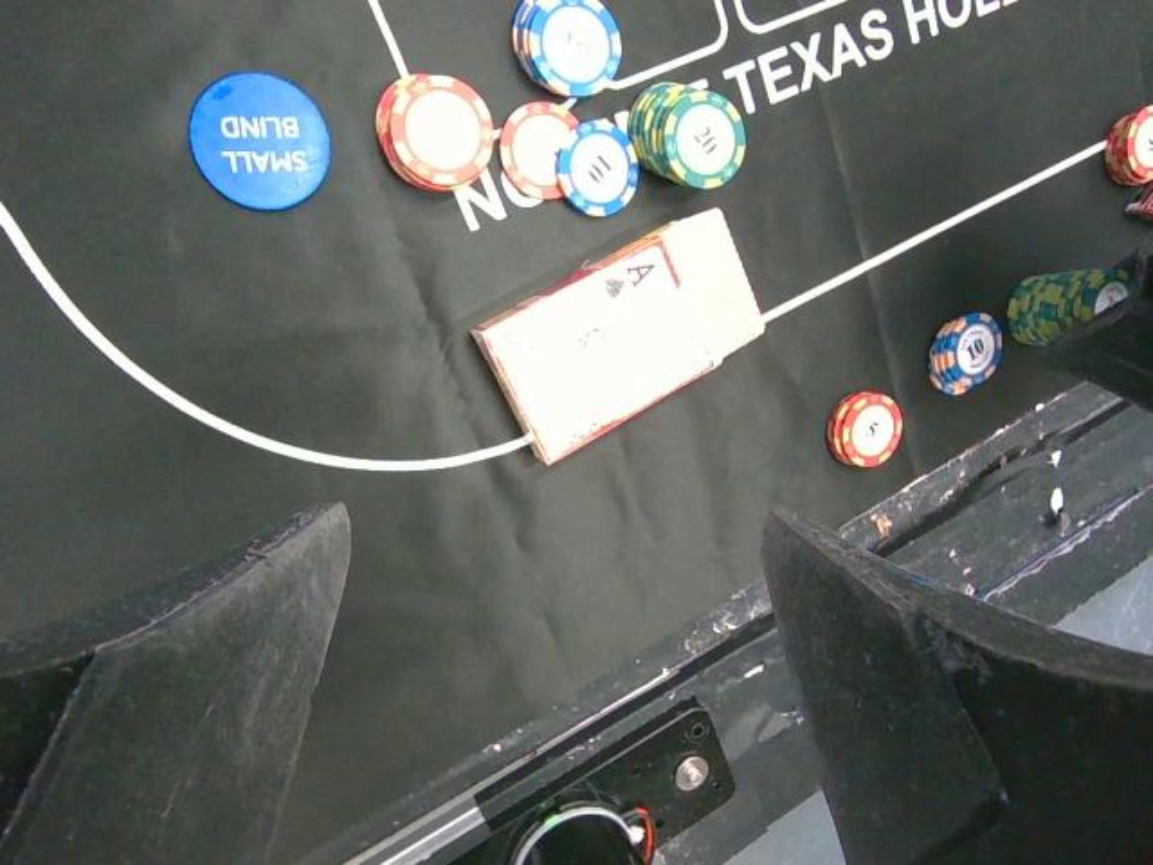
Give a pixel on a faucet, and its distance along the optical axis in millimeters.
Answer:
I don't see any faucet in this image.
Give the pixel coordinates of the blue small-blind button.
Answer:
(262, 137)
